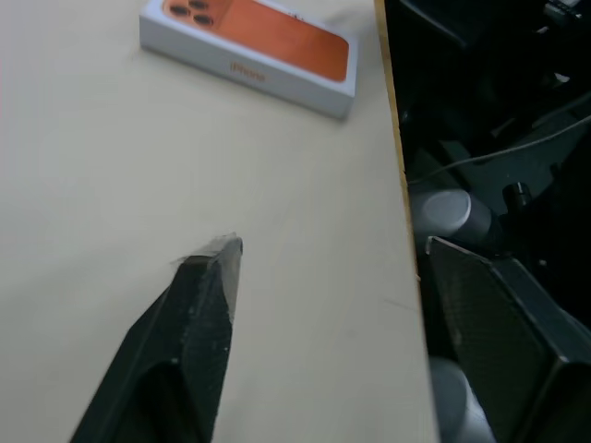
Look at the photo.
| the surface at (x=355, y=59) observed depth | 294 mm |
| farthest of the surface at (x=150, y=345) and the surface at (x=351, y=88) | The surface at (x=351, y=88) |
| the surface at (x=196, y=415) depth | 64 mm |
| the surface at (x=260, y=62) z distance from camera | 255 mm |
